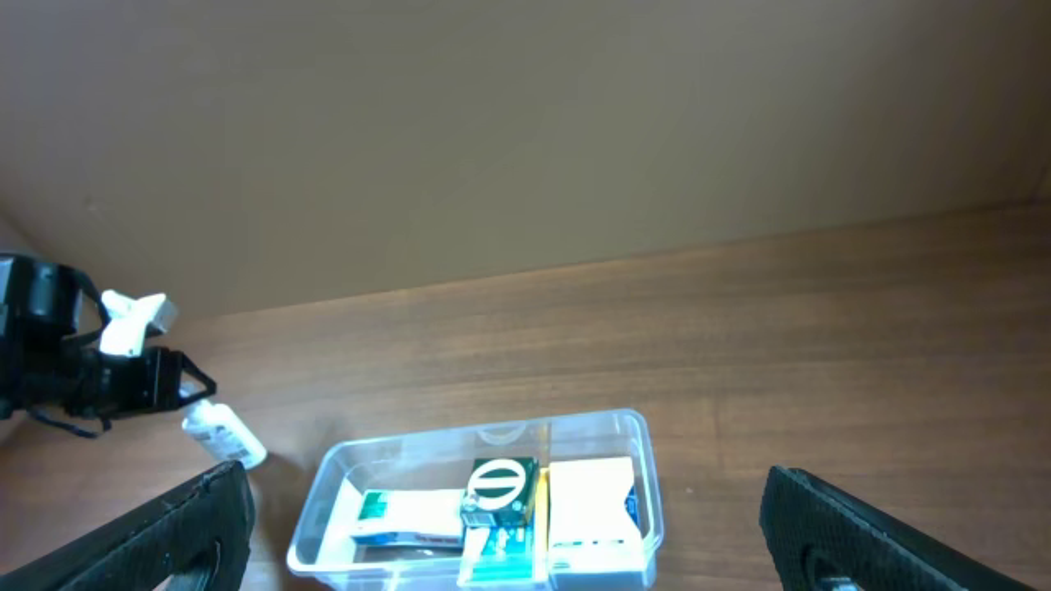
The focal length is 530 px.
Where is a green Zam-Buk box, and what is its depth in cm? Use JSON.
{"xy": [501, 485], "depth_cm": 49.5}
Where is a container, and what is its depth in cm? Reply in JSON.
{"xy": [417, 460], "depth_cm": 54.0}
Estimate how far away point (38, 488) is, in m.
0.748
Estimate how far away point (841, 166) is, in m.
0.698
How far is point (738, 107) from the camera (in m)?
0.662
